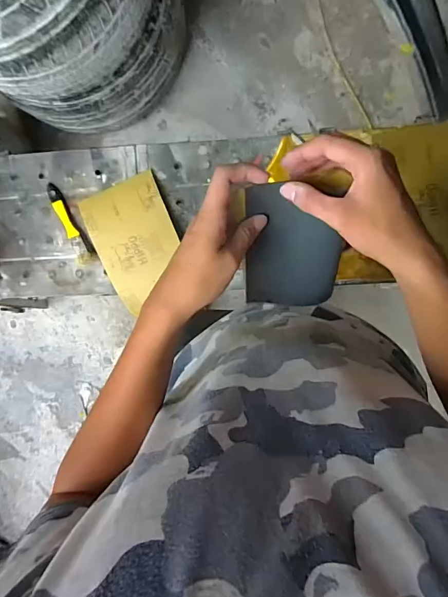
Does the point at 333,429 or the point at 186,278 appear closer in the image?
the point at 333,429

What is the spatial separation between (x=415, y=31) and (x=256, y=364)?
75.4cm

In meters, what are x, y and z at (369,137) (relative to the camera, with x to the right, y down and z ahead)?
(0.229, -0.253, 0.619)

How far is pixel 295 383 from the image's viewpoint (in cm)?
32.2

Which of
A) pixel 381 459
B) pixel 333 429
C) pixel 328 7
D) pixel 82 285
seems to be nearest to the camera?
pixel 381 459

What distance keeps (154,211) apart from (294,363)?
40.7cm

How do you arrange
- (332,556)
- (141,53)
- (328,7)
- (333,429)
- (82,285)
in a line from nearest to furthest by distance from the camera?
(332,556), (333,429), (82,285), (141,53), (328,7)

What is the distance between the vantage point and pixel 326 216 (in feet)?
1.050

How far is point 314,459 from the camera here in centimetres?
24.4

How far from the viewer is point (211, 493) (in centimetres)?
21.8

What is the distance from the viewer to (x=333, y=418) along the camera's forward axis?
27.5cm

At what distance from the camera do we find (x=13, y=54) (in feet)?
2.608

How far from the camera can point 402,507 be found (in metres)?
0.201

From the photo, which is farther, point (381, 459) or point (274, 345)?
point (274, 345)

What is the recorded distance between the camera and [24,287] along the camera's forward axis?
2.304 ft

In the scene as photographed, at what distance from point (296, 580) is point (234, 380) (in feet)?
0.560

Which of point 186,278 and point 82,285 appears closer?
point 186,278

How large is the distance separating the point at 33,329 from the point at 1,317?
0.117 metres

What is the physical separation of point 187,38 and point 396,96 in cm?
68.0

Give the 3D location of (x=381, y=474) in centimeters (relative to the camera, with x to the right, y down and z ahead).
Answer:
(8.9, 9.9, 22.1)

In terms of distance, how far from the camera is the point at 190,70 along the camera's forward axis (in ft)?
4.164

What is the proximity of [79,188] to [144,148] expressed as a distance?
0.130m

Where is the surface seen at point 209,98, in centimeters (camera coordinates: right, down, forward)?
(-4.8, -65.5, 128.9)
